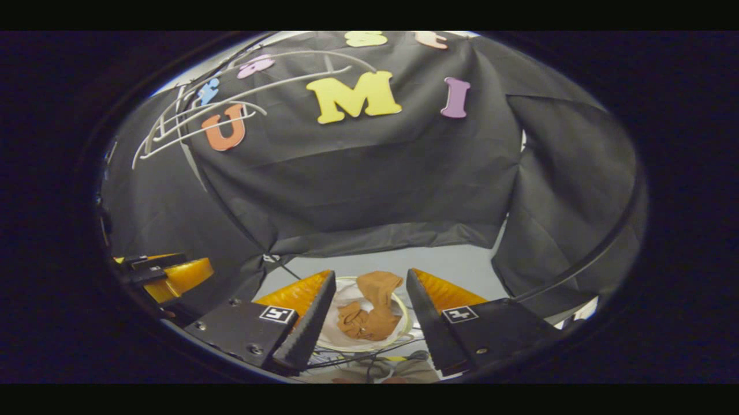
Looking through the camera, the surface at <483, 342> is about 5.2 cm away.
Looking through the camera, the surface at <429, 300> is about 10.4 cm away.
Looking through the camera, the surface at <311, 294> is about 11.9 cm away.
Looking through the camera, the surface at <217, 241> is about 90.4 cm away.
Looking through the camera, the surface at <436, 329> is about 7.7 cm away.
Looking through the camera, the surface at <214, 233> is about 85.9 cm away.
